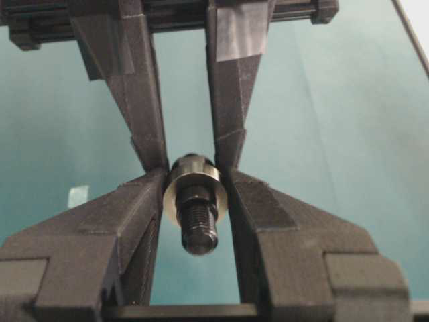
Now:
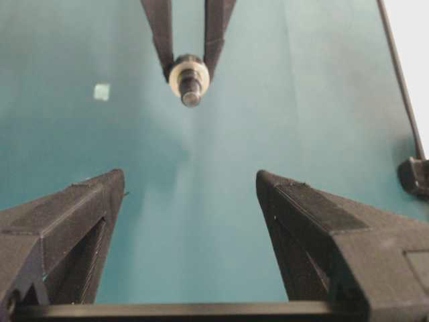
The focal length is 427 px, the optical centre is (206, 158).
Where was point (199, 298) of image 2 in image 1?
out of view
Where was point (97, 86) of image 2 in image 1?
[72, 190]
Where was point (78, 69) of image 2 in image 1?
[47, 170]
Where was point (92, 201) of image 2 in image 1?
on the gripper
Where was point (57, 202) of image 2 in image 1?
on the gripper
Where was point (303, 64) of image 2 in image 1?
[335, 130]
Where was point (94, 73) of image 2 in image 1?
[67, 173]
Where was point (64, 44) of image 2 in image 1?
[29, 138]
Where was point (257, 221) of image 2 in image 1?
out of view
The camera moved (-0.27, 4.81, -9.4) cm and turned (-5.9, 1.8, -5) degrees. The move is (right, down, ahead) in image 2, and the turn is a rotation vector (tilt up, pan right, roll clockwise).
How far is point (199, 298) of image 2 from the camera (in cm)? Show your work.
Match in image 1: out of view, so can't triangulate
Estimated depth ≈ 31.4 cm
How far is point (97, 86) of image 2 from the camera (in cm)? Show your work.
Match in image 1: (72, 190)
Lens distortion: small
Without the rotation = (72, 190) rotated by (5.9, -1.8, 5) degrees = (57, 134)
Shift in y = 134 - 86 = 48 px
Pixels from centre = 134 - 158 = -24 px
Depth = (focal length · move down - pixels from centre · move ahead) / shift = (427 · 4.81 - (-24) · (-9.4)) / 48 = (2053.87 - 225.6) / 48 = 1828.27 / 48 = 38.1 cm
